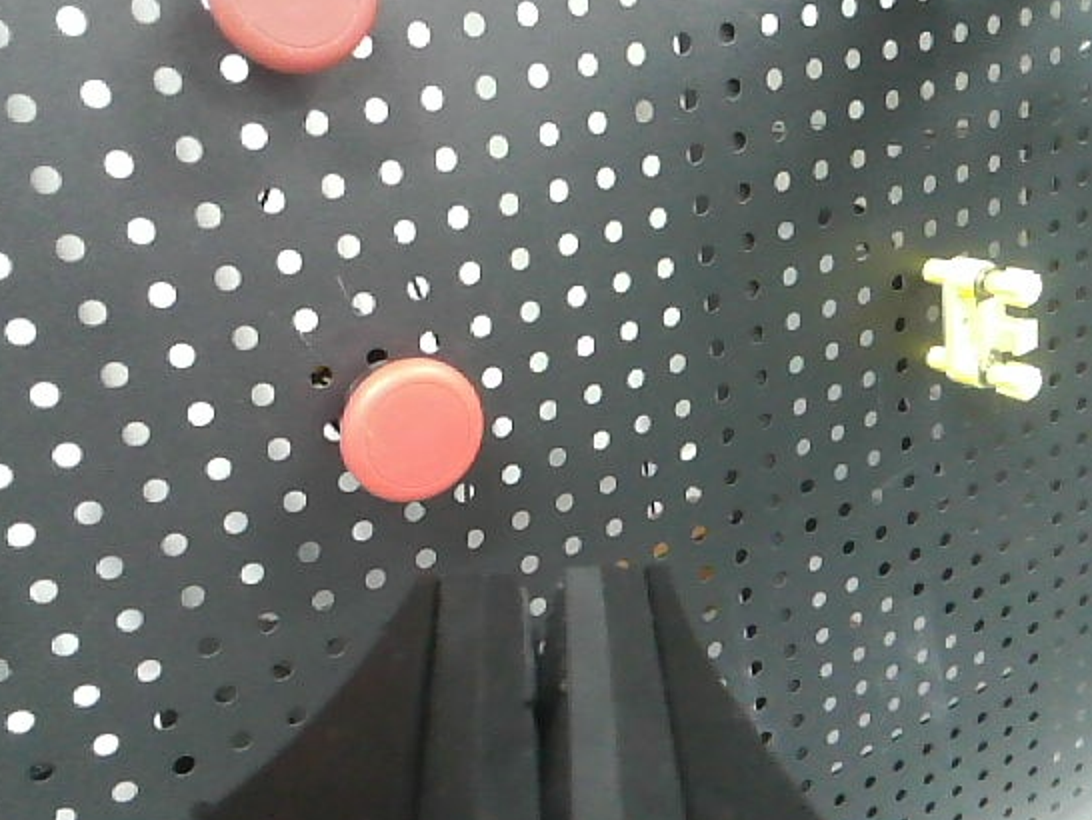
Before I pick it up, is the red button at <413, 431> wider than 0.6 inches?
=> Yes
